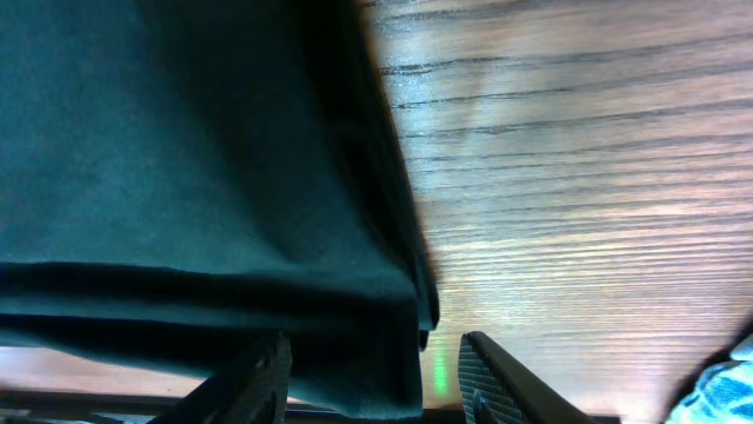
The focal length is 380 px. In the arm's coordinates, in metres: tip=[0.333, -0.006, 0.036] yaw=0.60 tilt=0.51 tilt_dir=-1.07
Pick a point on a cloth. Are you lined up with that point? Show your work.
Cloth: pixel (720, 399)
Going straight down, the gripper lands at: (379, 237)
Gap right in the picture ≈ 0.174 m
Gap up in the picture ≈ -0.113 m
Picture right, in the arm's axes = (cos(yaw), sin(yaw)) = (cos(0.60), sin(0.60)) = (0.825, 0.565)
Picture up, in the arm's axes = (-sin(yaw), cos(yaw)) = (-0.565, 0.825)
Move = gap right × picture right + gap up × picture up = 0.174 × (0.825, 0.565) + (-0.113) × (-0.565, 0.825) = (0.207, 0.005) m
Goal = tip + move = (0.333, -0.006) + (0.207, 0.005) = (0.540, -0.001) m
Length of the move = √(0.207² + 0.005²) = 0.207 m
Lined up (within 0.02 m)? 0.207 ≥ 0.02, so no
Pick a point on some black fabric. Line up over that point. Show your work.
Black fabric: pixel (207, 217)
Going straight down, the gripper lands at: (379, 237)
Gap right in the picture ≈ -0.051 m
Gap up in the picture ≈ 0.006 m
Picture right, in the arm's axes = (cos(yaw), sin(yaw)) = (cos(0.60), sin(0.60)) = (0.825, 0.565)
Picture up, in the arm's axes = (-sin(yaw), cos(yaw)) = (-0.565, 0.825)
Move = gap right × picture right + gap up × picture up = -0.051 × (0.825, 0.565) + 0.006 × (-0.565, 0.825) = (-0.045, -0.024) m
Goal = tip + move = (0.333, -0.006) + (-0.045, -0.024) = (0.288, -0.030) m
Length of the move = √((-0.045)² + (-0.024)²) = 0.051 m
Lined up before moving (within 0.02 m)? 0.051 ≥ 0.02, so no
